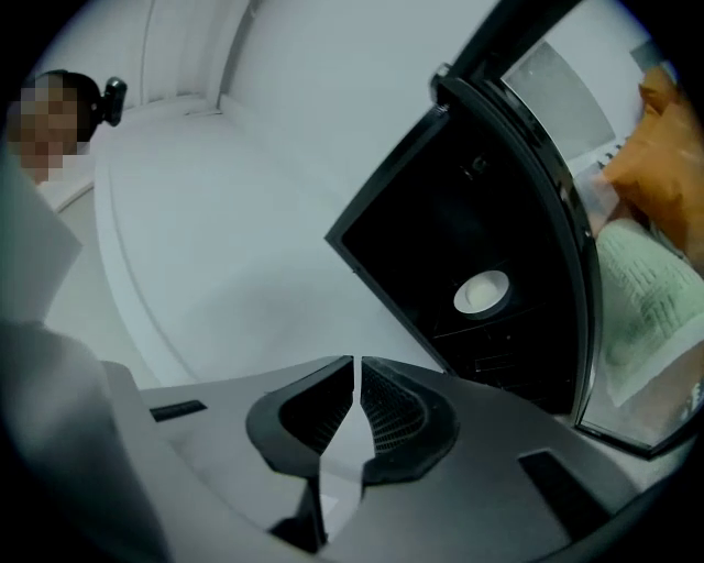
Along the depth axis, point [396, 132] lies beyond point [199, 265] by eighty-eight millimetres.
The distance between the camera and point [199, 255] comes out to four hundred seventy-one millimetres.
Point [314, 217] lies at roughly eight hundred forty-seven millimetres from the camera.
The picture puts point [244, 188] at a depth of six hundred eighty-seven millimetres.
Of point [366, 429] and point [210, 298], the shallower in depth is point [210, 298].
